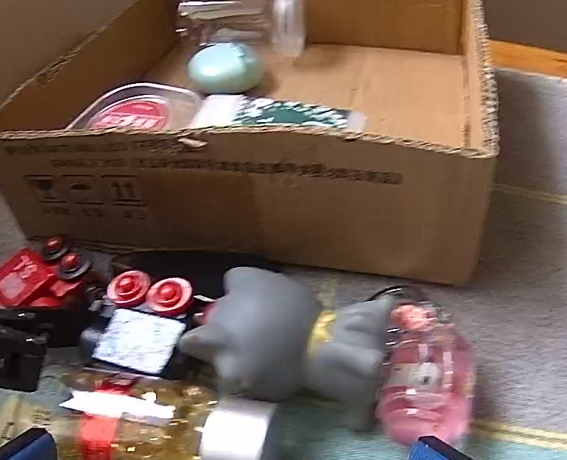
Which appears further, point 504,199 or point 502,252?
point 504,199

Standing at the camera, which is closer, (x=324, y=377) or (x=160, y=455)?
(x=160, y=455)

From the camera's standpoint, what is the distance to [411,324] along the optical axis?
199 mm

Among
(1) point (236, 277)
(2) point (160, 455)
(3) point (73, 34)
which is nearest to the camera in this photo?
(2) point (160, 455)

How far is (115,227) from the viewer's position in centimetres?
27.8

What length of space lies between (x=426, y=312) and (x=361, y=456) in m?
0.06

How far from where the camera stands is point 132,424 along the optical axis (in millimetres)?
166

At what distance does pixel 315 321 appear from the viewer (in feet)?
0.66

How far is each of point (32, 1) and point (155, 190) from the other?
371mm

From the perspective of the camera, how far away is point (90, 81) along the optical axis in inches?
13.86

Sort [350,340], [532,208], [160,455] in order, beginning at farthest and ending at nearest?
[532,208]
[350,340]
[160,455]

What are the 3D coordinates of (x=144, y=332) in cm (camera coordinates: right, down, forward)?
(-5.6, 4.1, 21.5)

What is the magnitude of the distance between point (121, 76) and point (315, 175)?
22.9 centimetres

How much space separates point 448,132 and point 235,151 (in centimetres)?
15.5

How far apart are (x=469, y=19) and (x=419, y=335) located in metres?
0.26

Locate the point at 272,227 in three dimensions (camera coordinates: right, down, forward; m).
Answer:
(-0.005, -0.001, 0.251)

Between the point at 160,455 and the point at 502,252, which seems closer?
the point at 160,455

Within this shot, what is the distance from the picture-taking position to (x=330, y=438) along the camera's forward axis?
203 millimetres

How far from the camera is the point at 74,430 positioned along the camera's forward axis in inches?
6.60

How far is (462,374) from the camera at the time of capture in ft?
0.62

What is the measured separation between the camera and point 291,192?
0.23 meters

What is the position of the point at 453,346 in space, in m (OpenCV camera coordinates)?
(0.064, 0.042, 0.194)

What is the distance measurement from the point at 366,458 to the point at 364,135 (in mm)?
123
